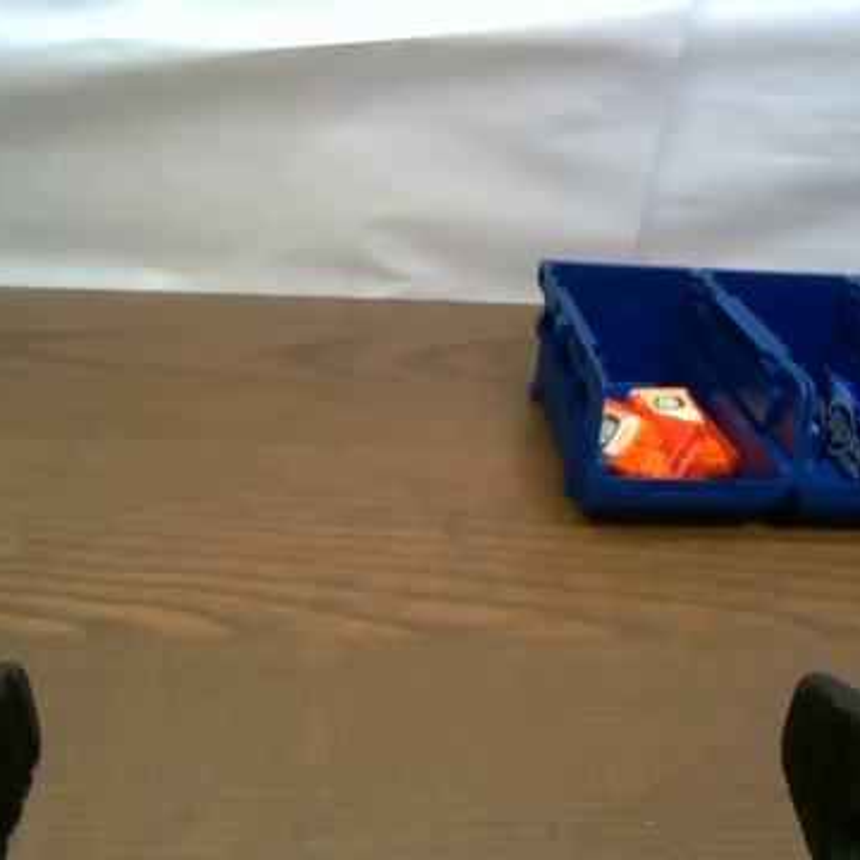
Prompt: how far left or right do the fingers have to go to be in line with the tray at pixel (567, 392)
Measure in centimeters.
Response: From here, 7.0 cm right.

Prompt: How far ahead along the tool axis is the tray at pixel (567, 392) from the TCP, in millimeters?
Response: Looks like 303 mm.

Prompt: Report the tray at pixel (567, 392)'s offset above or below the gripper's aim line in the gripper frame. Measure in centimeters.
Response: Move the gripper 8.8 cm down.

